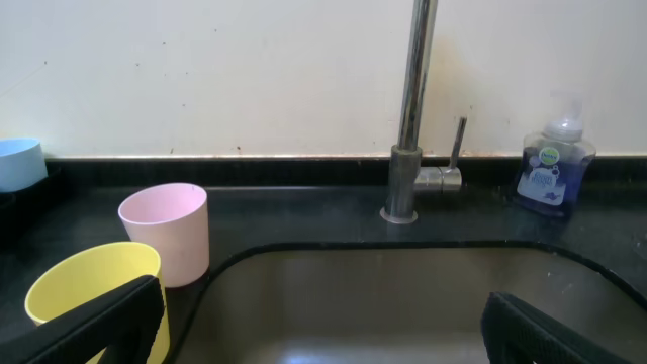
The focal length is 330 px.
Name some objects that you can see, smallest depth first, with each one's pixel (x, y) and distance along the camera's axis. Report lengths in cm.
1. yellow cup: [84, 276]; 24.1 cm
2. pink cup: [172, 218]; 33.3 cm
3. metal faucet: [406, 177]; 40.1 cm
4. kitchen sink: [368, 305]; 42.1 cm
5. soap dispenser bottle: [556, 159]; 42.2 cm

